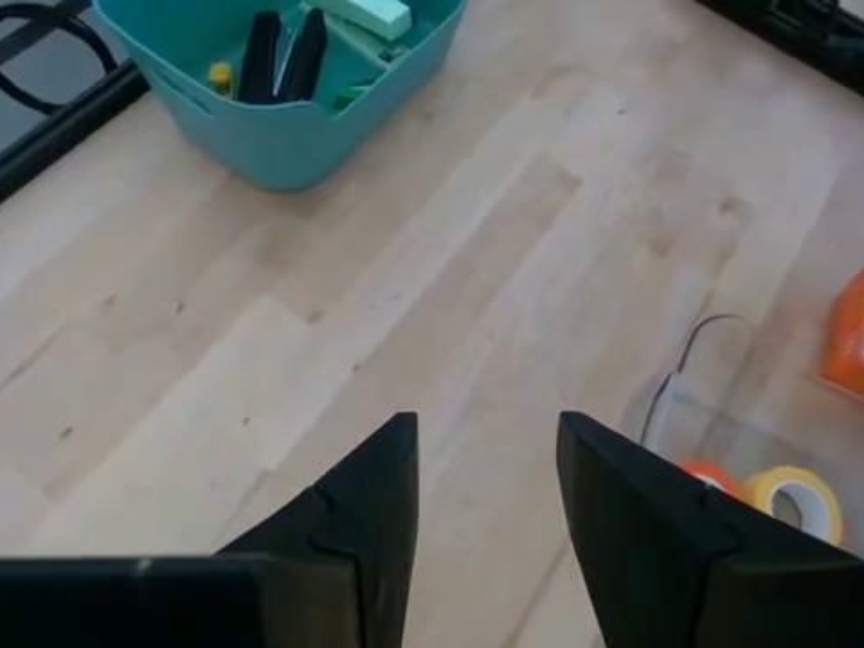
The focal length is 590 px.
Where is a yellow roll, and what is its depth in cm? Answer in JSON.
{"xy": [796, 483], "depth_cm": 40.3}
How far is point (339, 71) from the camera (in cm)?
52.3
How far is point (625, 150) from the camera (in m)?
0.531
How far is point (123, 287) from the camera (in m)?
0.432
